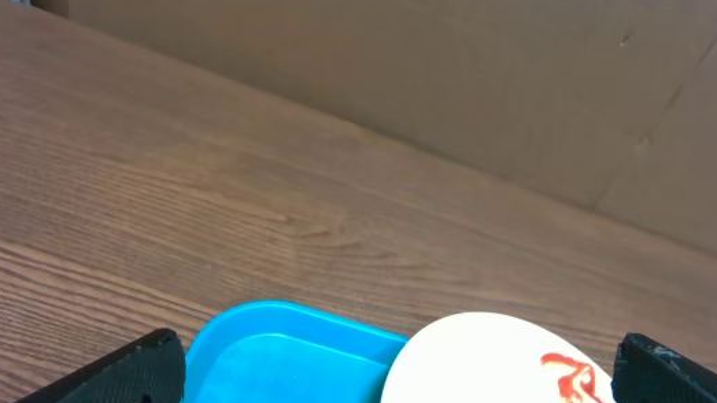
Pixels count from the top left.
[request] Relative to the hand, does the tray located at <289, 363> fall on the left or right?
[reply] Left for the tray located at <289, 363>.
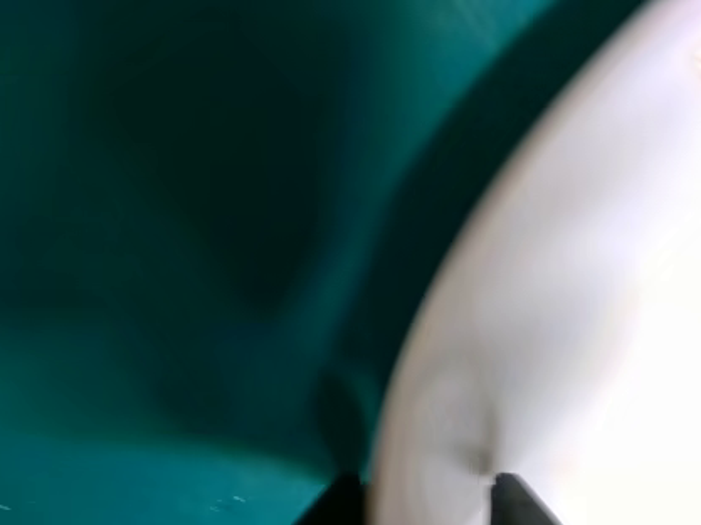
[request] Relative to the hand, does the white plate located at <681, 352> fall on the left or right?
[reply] Right for the white plate located at <681, 352>.
